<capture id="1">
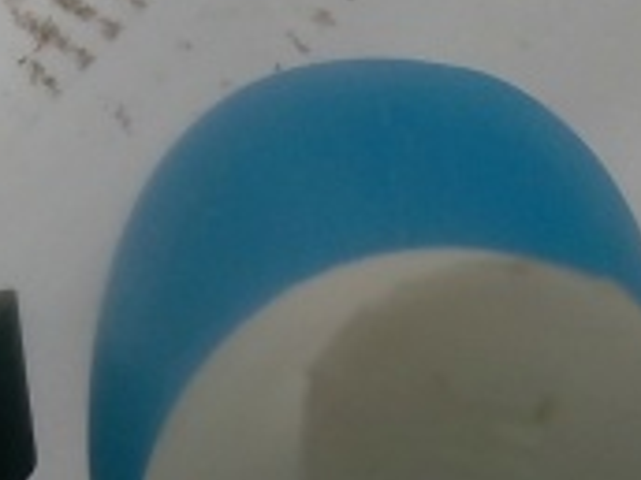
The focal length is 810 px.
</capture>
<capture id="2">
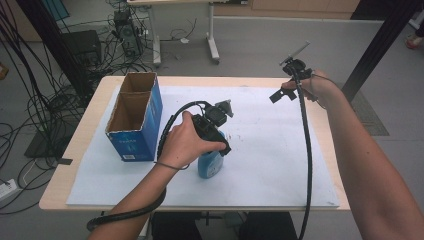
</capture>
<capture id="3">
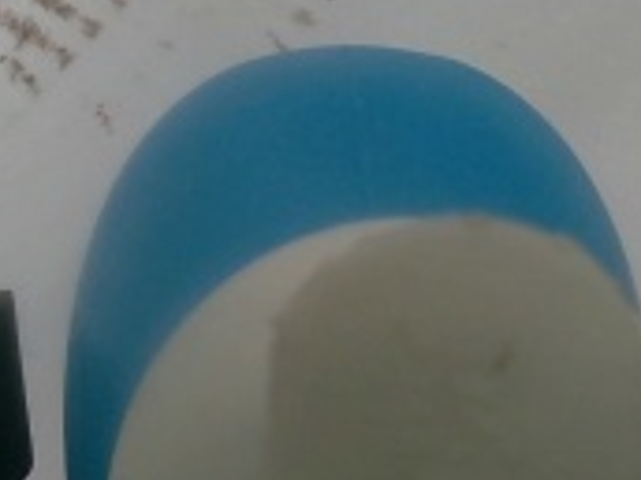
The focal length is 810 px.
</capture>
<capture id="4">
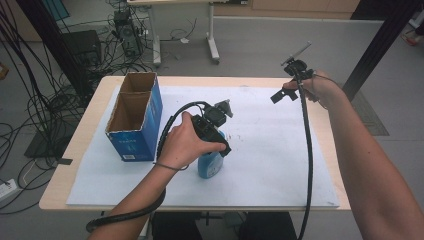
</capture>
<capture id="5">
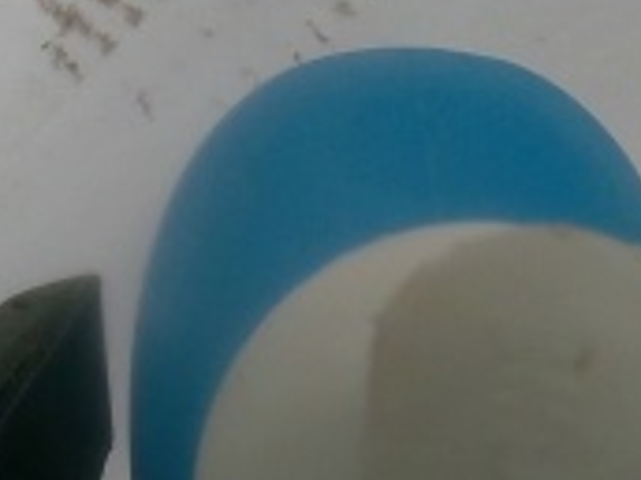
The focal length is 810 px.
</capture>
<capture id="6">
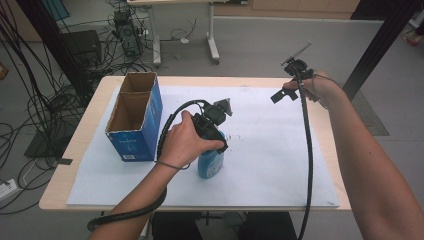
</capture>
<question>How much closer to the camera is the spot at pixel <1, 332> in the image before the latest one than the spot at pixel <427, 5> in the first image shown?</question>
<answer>15 centimeters.</answer>
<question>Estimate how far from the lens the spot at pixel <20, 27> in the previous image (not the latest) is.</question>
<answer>23 centimeters.</answer>
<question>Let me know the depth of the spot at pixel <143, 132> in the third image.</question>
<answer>23 centimeters.</answer>
